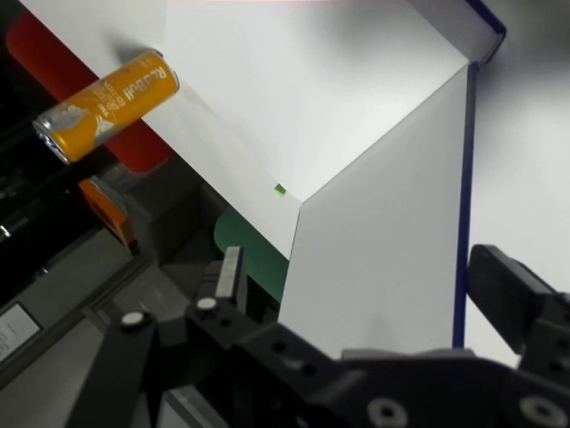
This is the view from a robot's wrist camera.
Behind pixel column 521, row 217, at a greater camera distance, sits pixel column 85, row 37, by 30.4 centimetres.
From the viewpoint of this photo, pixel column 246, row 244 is 69.9 centimetres away.
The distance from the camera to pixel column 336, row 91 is 29.8 centimetres.
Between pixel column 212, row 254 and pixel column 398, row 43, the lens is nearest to pixel column 398, row 43.
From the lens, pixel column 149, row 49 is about 47.0 centimetres away.
